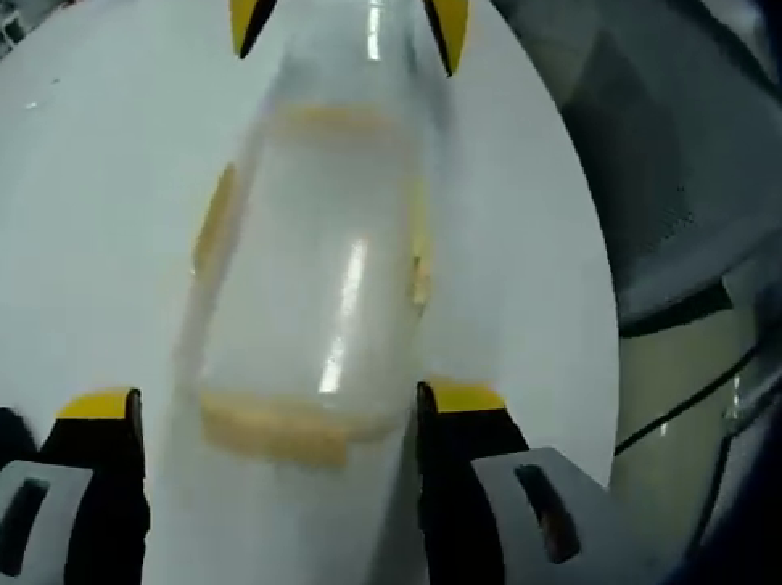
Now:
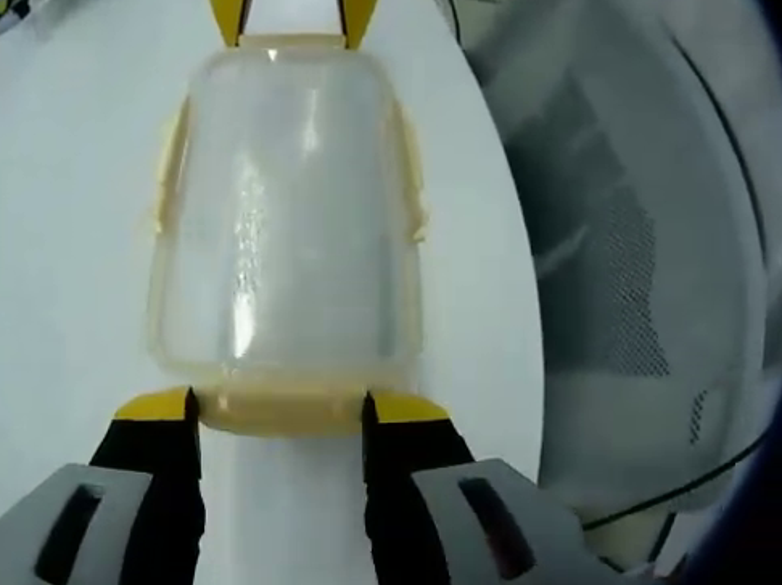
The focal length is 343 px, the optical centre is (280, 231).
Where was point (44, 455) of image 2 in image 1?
[52, 220]
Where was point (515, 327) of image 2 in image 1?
[542, 122]
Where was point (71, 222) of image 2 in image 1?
[163, 56]
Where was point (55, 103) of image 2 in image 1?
[158, 10]
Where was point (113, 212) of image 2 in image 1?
[203, 47]
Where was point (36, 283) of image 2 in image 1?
[115, 92]
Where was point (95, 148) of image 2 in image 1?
[193, 23]
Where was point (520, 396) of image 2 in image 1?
[563, 174]
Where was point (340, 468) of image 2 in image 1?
[385, 195]
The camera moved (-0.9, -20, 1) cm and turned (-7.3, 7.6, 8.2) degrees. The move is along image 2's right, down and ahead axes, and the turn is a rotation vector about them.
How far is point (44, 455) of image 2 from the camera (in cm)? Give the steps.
In image 1: (52, 220)
Lens distortion: too large to triangulate
Estimated depth: about 19.1 cm
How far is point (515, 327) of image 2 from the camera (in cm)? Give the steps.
In image 1: (542, 122)
Lens distortion: too large to triangulate
Estimated depth: about 19.2 cm
